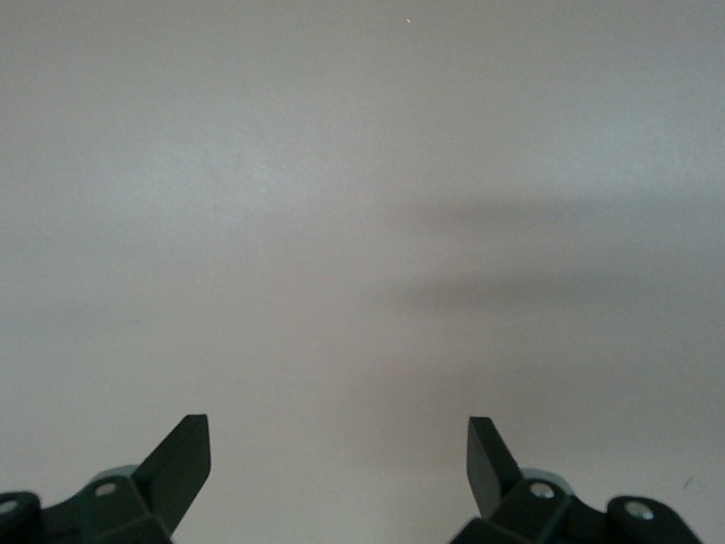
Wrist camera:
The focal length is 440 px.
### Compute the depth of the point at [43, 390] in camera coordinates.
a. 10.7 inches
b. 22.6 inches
b

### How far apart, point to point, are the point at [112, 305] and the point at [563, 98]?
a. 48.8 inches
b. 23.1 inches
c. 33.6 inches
b

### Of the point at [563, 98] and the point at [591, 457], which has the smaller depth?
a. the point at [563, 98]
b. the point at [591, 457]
a

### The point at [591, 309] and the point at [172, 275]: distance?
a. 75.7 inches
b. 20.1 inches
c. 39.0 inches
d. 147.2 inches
b

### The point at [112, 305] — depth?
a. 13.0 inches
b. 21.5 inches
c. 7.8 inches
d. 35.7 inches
b

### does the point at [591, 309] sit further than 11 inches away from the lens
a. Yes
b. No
a

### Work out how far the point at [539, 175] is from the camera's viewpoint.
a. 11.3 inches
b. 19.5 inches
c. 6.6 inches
b

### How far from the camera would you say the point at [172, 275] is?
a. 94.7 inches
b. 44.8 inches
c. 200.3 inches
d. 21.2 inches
d

